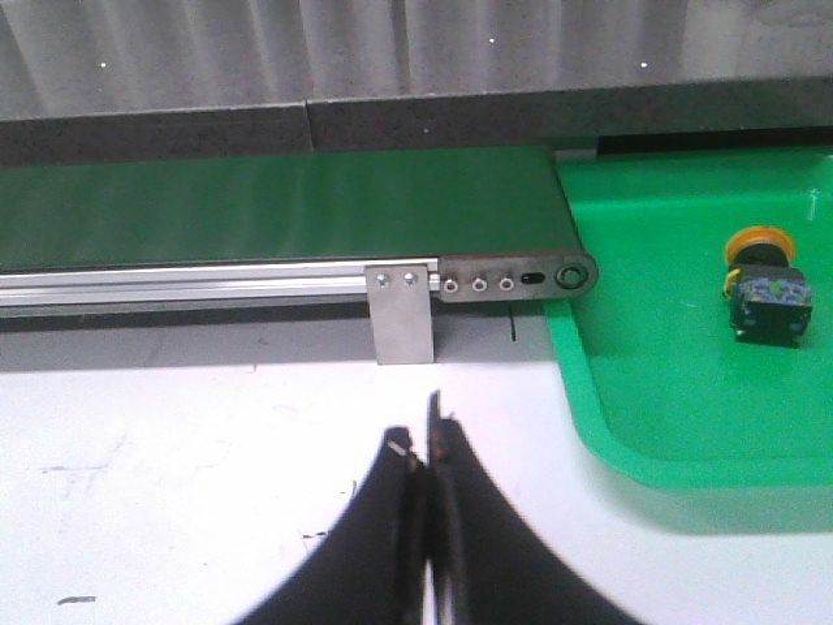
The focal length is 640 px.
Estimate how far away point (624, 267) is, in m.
0.442
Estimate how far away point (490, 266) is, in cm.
32.9
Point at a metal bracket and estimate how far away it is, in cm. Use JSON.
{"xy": [400, 314], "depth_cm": 35.1}
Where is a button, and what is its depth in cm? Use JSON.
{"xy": [763, 284], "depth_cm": 36.3}
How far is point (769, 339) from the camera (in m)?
0.363
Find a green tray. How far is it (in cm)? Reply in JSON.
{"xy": [650, 416], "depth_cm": 32.5}
